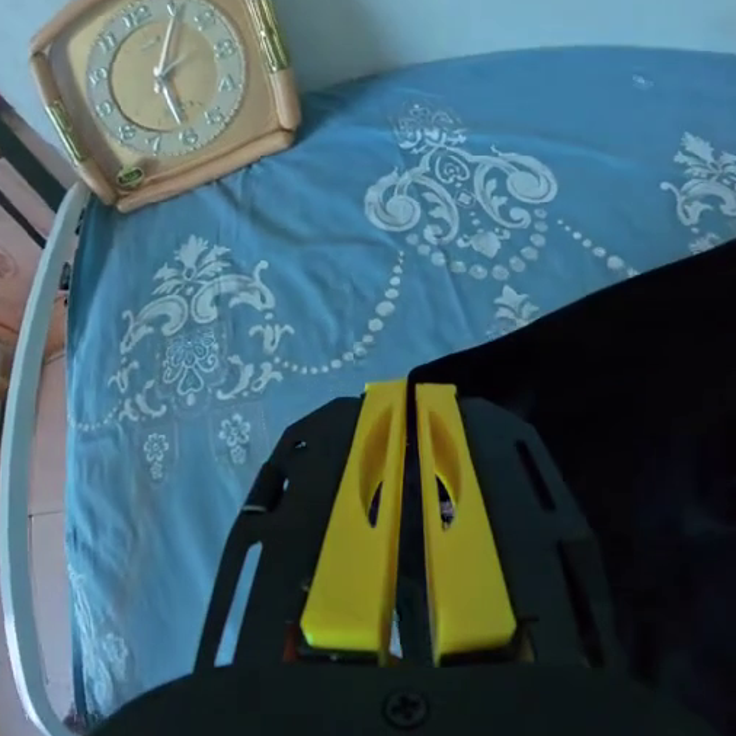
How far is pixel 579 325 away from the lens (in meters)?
0.328

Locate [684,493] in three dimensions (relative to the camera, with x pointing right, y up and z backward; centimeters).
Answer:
(25.1, -9.7, -25.4)

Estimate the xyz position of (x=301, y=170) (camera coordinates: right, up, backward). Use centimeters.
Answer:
(-8.8, 25.5, -49.8)

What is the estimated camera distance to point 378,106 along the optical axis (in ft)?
1.689

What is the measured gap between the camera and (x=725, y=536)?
22.8 centimetres

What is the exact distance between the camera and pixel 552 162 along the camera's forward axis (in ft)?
1.358

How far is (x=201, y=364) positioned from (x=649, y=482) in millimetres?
441

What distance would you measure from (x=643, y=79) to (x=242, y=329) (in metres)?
0.665

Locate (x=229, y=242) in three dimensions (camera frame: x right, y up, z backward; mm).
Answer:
(-172, 156, -482)

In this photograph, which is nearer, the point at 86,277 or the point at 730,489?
the point at 730,489

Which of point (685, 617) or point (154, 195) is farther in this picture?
point (154, 195)

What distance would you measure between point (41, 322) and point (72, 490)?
21.5 cm

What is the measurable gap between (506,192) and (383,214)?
138 millimetres

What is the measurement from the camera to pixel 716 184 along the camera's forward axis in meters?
0.353

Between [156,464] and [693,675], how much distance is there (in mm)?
535

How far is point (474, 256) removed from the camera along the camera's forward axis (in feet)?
1.284

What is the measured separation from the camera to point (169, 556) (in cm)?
35.1

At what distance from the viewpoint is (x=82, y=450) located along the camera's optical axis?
424mm

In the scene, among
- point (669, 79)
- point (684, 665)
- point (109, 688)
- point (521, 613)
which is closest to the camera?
point (521, 613)

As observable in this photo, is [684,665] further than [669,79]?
No

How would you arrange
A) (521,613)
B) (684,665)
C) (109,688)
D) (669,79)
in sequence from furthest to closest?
(669,79) → (109,688) → (684,665) → (521,613)

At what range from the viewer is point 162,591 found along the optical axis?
338mm

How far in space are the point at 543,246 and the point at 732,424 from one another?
0.246m
